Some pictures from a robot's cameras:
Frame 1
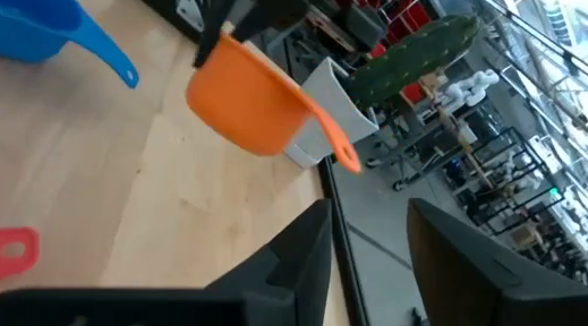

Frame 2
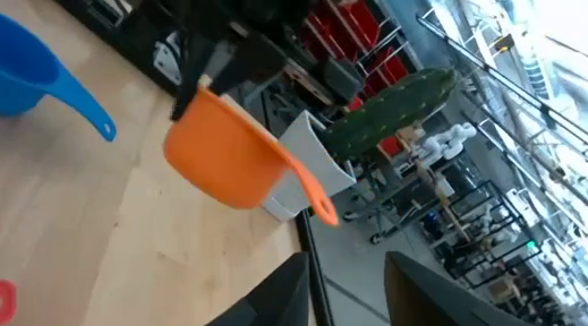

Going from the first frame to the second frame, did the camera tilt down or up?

up

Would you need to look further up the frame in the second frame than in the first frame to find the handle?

no

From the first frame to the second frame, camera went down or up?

up

